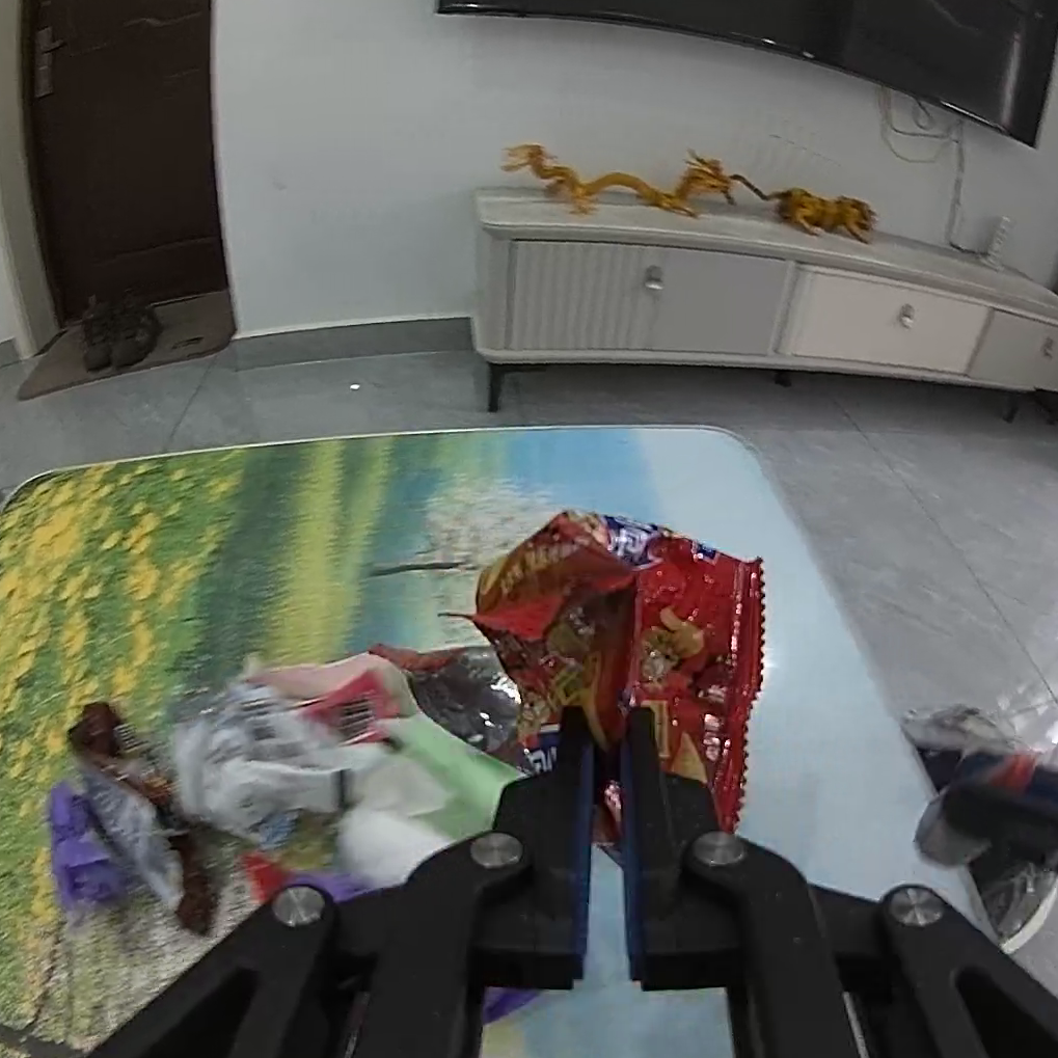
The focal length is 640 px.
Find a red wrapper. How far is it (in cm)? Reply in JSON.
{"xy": [606, 614], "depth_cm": 12.7}
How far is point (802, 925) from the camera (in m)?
0.063
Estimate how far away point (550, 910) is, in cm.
7.3
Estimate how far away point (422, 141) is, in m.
1.096
